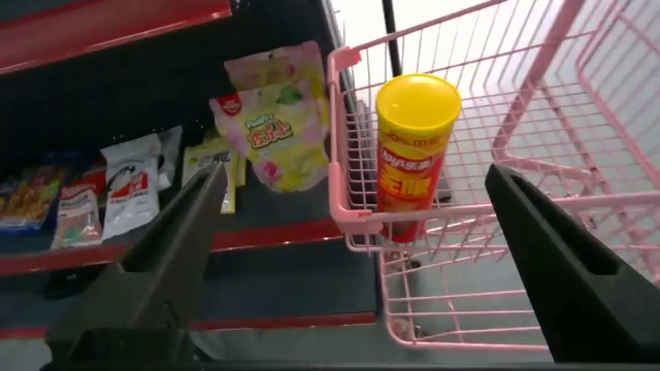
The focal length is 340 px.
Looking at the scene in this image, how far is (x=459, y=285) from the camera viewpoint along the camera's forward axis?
3.227 feet

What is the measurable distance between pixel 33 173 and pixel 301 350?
2.774ft

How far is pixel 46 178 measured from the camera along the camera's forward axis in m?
0.83

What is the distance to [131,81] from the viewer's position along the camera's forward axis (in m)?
0.73

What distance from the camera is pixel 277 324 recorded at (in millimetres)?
944

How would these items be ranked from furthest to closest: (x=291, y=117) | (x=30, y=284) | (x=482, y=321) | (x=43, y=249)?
(x=30, y=284), (x=482, y=321), (x=43, y=249), (x=291, y=117)

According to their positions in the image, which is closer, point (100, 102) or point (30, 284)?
point (100, 102)

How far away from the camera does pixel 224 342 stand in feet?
3.35

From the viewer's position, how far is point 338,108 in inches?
18.46

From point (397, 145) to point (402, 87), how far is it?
4.9cm

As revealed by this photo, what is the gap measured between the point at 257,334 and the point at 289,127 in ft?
2.38

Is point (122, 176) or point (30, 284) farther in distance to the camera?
point (30, 284)

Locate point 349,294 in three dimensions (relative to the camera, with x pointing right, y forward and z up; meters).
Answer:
(0.057, 0.908, -0.291)

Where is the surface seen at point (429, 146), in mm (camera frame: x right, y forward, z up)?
(84, 279, 32)

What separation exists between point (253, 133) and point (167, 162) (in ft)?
1.01

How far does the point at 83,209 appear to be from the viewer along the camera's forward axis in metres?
0.73

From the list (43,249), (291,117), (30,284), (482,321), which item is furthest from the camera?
(30,284)

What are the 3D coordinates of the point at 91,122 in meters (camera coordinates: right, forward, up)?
(-0.576, 0.820, 0.156)

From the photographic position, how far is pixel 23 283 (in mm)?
1229

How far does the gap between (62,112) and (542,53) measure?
1.02 metres

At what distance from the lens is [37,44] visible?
1.051 ft

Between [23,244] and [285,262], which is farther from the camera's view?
[285,262]

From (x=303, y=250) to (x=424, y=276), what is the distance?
373mm
